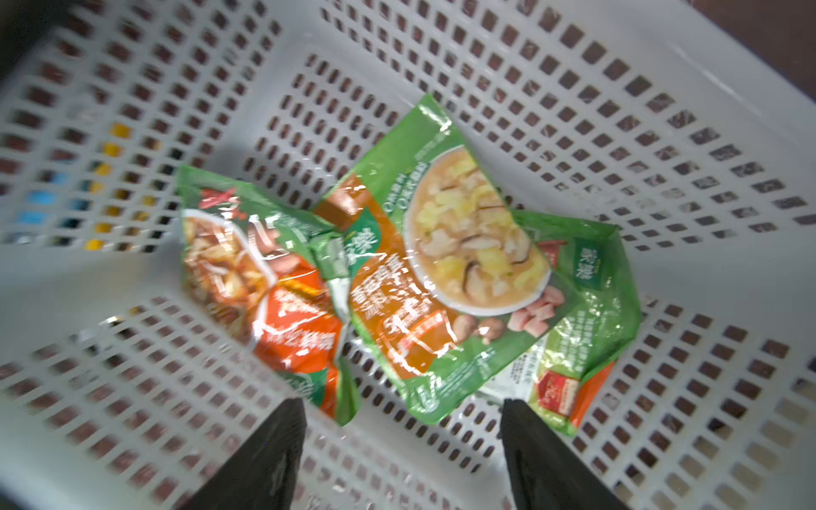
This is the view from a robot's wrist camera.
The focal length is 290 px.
Query: If a tool sits on the left side of the packet near column 262, row 256 in the camera's view and pushes it sideways, will the packet near column 262, row 256 move away from the gripper?
Result: no
Query: To protect a centred gripper from the packet near column 262, row 256, on which side should a bumper pad go, left or right?
Result: left
